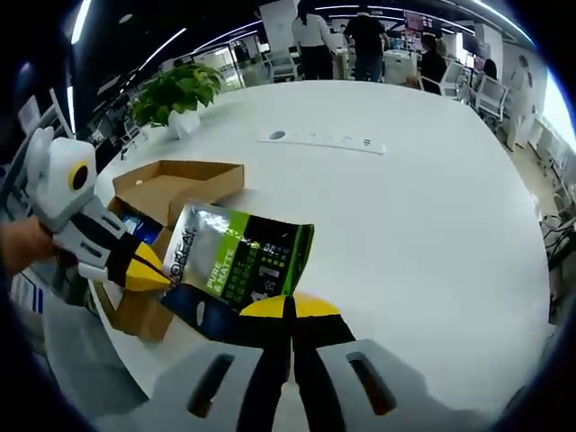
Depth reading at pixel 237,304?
13.5 centimetres.
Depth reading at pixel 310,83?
73.7 centimetres.
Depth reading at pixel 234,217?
16.6 centimetres.
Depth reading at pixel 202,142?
53.4 centimetres.
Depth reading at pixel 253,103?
67.9 centimetres.
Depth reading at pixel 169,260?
16.2 centimetres.
